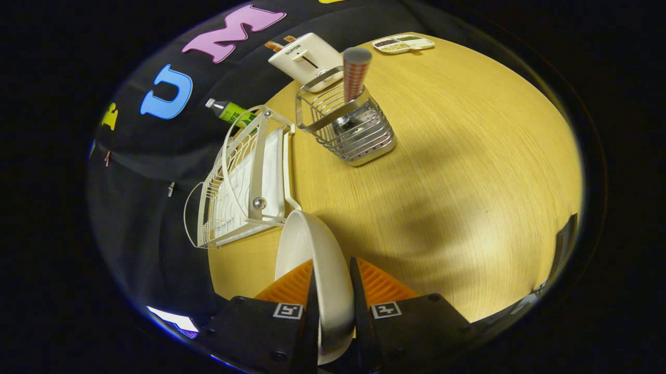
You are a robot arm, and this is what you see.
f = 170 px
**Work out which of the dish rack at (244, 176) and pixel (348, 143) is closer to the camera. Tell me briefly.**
pixel (348, 143)

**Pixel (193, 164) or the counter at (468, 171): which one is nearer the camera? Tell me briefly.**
The counter at (468, 171), it seems.

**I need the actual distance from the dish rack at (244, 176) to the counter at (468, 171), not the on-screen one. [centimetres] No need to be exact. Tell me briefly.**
Roughly 43 cm.

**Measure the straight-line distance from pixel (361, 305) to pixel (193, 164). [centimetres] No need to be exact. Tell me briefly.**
The distance is about 116 cm.

